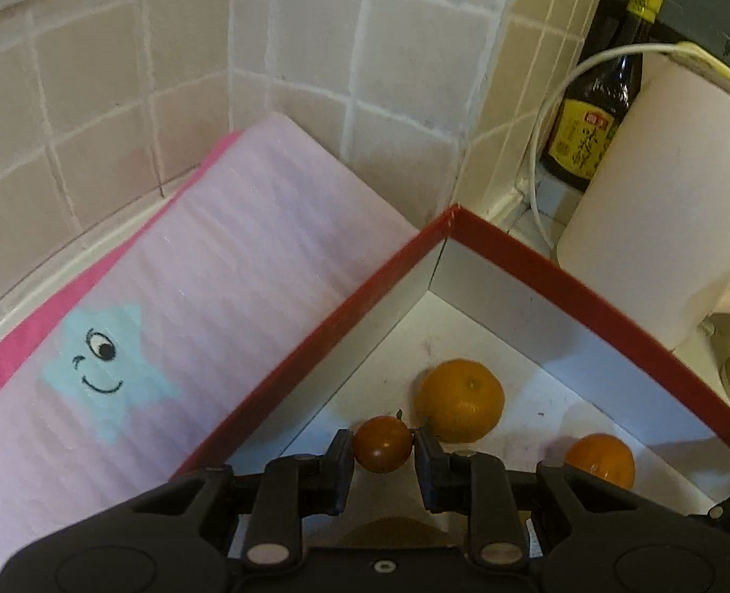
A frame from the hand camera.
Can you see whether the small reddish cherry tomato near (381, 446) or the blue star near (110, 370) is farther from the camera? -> the blue star
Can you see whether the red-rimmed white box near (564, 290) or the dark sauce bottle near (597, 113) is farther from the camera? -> the dark sauce bottle
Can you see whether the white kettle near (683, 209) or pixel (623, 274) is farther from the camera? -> pixel (623, 274)
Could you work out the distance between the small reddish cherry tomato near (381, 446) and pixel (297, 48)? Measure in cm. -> 23.4 centimeters
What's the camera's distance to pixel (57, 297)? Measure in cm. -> 20.1 centimeters
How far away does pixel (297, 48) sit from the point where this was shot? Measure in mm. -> 218 millimeters
